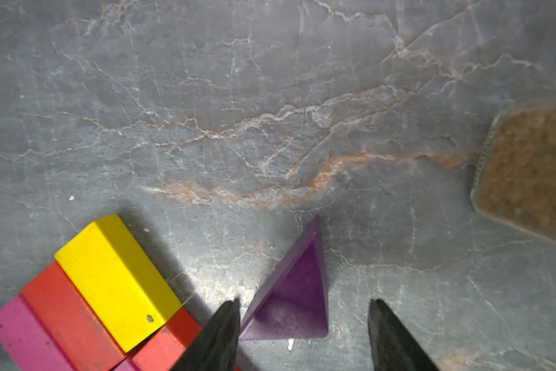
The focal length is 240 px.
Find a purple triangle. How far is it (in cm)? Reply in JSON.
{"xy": [287, 309], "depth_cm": 10.1}
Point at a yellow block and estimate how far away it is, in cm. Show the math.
Location: (109, 268)
Edge pixels: (81, 230), (155, 330)
Apparent size = √((155 - 81)² + (330 - 230)²) = 124 px
Real size ≈ 6.0 cm
Distance = focal length × real size / apparent size = 240 × 6.0 / 124 = 11.6 cm
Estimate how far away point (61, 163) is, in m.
0.14
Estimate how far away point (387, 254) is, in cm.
12.5
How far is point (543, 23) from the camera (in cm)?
10.9
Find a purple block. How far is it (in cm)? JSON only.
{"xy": [15, 325], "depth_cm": 13.1}
